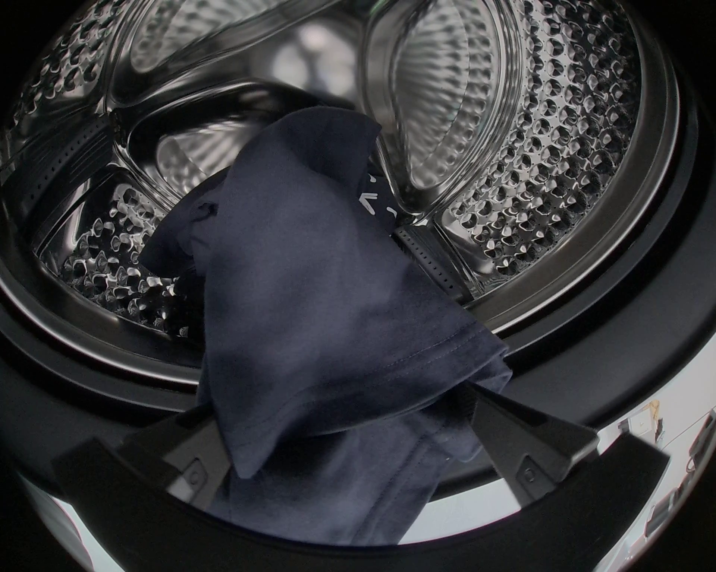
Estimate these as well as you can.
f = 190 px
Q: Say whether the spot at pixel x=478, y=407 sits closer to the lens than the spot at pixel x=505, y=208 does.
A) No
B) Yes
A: B)
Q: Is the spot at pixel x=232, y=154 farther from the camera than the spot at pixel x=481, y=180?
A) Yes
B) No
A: B)
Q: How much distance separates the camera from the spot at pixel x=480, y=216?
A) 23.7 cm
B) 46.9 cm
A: A)
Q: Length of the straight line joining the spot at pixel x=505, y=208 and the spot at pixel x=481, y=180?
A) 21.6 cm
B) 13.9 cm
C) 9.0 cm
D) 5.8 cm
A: D)
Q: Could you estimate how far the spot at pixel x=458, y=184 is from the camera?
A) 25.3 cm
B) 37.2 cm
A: A)
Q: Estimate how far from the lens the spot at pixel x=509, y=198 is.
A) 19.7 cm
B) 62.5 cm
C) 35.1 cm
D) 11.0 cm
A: A)
